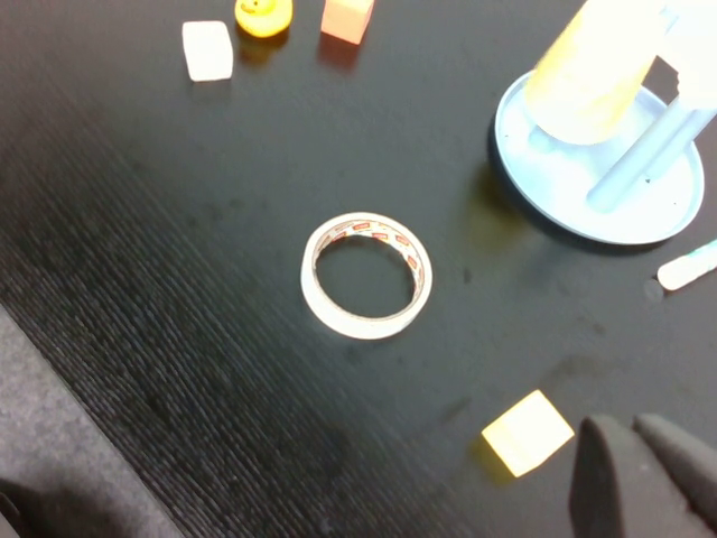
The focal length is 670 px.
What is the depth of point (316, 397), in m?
0.440
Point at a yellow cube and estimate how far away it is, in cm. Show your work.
Pixel: (527, 433)
Opposite edges: (500, 456), (557, 411)
Apparent size = √((557 - 500)² + (456 - 411)²) = 73 px
True size ≈ 4.7 cm
Distance from the camera = focal length · true size / apparent size = 670 · 4.7 / 73 = 43.1 cm
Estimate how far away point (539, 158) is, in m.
0.585
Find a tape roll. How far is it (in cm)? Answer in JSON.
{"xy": [366, 275], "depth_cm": 49.6}
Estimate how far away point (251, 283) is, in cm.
46.9
